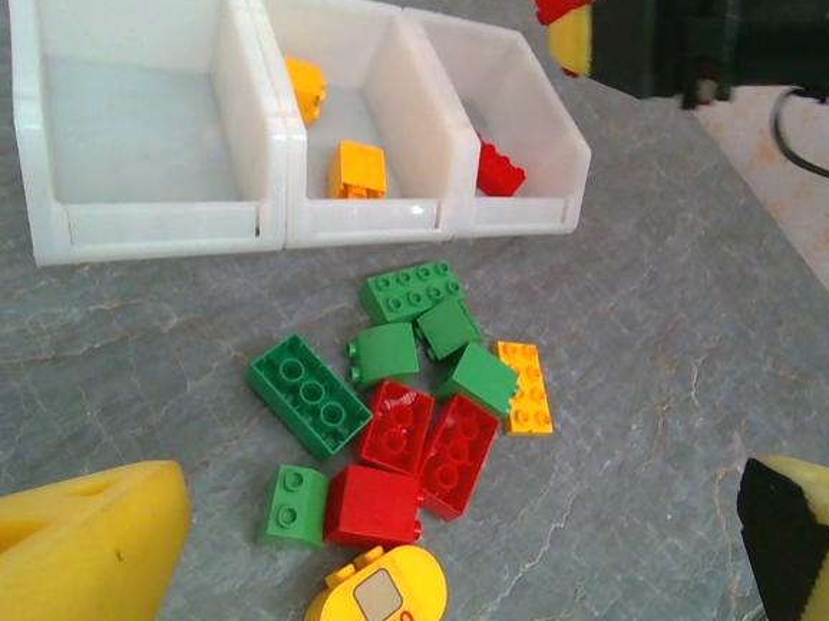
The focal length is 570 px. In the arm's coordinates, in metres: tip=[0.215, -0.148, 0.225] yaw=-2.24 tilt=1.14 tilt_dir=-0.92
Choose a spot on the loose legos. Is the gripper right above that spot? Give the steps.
Loose legos: pixel (418, 408)
Going straight down, the gripper lands at: (235, 610)
Gap right in the picture: about 0.077 m
Gap up in the picture: about 0.106 m
Picture right, in the arm's axes = (cos(yaw), sin(yaw)) = (cos(-2.24), sin(-2.24)) = (-0.620, -0.784)
Picture up, in the arm's axes = (-sin(yaw), cos(yaw)) = (0.784, -0.620)
Move = gap right * picture right + gap up * picture up = 0.077 * (-0.620, -0.784) + 0.106 * (0.784, -0.620) = (0.035, -0.126) m
Target = tip + move = (0.215, -0.148) + (0.035, -0.126) = (0.250, -0.274) m
Distance to move = sqrt(0.035^2 + (-0.126)^2) = 0.131 m
Lined up (within 0.02 m)? 0.131 >= 0.02, so no
